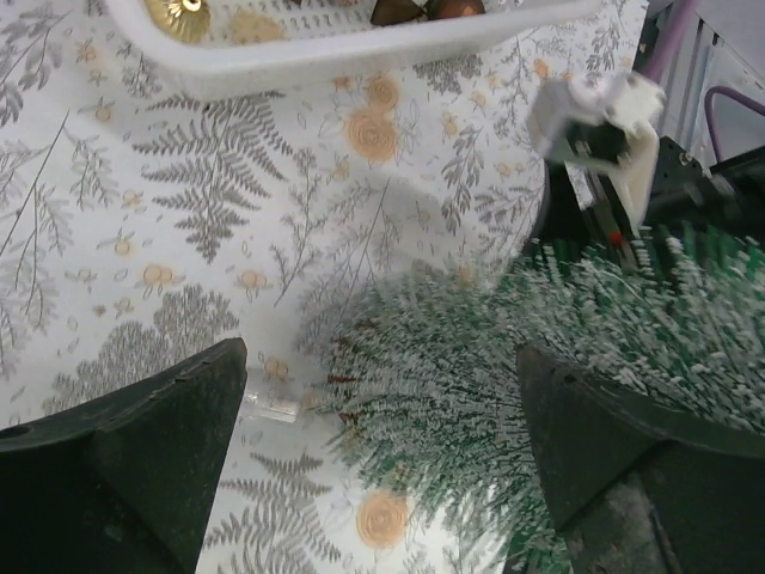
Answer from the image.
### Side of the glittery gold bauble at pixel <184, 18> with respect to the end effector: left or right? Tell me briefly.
That's left.

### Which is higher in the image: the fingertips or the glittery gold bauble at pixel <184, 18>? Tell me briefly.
The glittery gold bauble at pixel <184, 18> is higher in the image.

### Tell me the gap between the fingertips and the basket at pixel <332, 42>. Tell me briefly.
The basket is 18.8 centimeters away.

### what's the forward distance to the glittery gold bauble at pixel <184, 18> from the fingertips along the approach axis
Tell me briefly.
About 24.6 centimeters, forward only.

